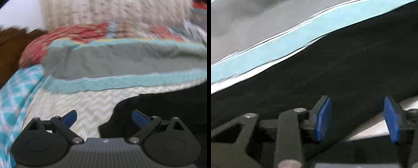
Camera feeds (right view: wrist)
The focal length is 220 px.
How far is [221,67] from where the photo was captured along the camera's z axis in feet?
1.784

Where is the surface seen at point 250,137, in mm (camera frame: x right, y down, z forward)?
(-24, 20, 79)

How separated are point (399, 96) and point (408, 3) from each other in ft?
0.614

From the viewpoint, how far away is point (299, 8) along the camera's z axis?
0.519 m

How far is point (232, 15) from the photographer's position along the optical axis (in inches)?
23.58

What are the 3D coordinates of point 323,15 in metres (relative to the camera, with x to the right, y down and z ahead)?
(0.017, -0.140, 0.450)

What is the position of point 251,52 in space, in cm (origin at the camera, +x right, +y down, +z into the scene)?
(-14.9, -6.9, 51.3)

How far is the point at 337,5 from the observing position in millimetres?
445

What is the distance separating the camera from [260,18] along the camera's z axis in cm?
57.5

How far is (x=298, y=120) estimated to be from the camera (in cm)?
9.3

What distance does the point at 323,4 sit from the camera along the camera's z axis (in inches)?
18.78

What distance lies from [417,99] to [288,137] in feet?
0.658

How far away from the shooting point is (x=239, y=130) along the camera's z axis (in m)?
0.089

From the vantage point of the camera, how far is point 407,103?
242 mm

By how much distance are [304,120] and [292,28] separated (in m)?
0.412
